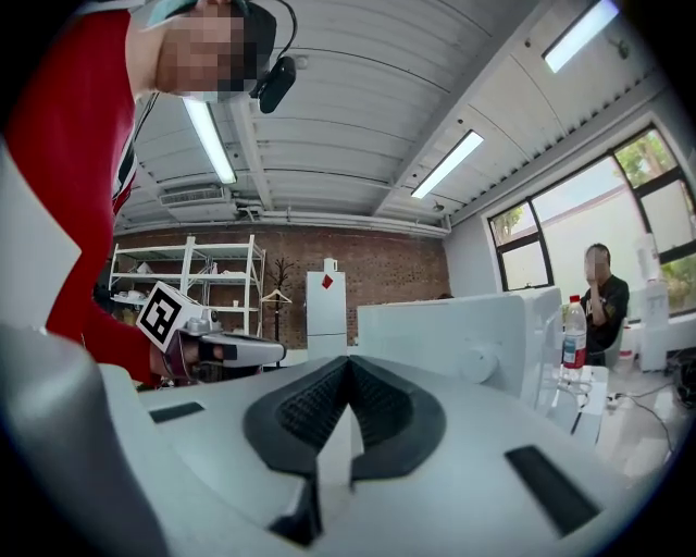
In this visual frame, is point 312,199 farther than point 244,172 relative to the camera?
Yes

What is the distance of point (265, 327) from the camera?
7.631 ft

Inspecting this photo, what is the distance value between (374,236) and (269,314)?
2315 mm

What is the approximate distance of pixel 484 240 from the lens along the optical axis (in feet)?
8.125

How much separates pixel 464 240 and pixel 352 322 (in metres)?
2.728

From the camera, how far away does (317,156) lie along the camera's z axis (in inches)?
69.17

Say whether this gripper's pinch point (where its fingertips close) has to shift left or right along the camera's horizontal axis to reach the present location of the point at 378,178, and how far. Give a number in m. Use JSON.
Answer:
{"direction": "right", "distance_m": 0.433}

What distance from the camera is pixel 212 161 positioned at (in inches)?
45.69

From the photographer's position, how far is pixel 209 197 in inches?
71.92

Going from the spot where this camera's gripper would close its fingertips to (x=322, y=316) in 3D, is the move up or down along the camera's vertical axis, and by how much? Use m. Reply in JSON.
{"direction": "down", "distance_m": 0.446}

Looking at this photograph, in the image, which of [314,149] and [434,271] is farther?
[434,271]

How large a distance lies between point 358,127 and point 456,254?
2977mm

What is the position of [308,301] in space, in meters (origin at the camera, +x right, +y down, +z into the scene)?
(-0.522, 0.322, 2.009)

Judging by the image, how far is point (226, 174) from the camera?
4.517 ft

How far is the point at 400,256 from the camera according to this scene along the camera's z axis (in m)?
3.130

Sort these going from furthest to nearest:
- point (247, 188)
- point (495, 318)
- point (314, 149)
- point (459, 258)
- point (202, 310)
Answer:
point (459, 258), point (247, 188), point (314, 149), point (202, 310), point (495, 318)

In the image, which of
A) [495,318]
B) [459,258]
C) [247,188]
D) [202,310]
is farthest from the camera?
[459,258]

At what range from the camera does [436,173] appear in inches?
63.00

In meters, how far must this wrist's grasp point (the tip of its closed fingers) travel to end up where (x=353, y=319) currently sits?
2.690

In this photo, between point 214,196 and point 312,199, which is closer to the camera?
point 214,196

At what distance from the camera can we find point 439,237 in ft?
11.099

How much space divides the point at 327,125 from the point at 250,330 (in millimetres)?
2873

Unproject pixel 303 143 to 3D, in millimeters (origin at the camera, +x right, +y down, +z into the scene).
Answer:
(-528, -1529, 1547)

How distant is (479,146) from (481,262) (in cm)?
196.2

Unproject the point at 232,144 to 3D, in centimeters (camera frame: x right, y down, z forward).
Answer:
(-137.0, -153.8, 135.5)

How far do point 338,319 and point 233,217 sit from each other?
2389 mm

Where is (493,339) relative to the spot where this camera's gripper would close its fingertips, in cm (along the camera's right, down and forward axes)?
(15.1, 1.1, 2.1)
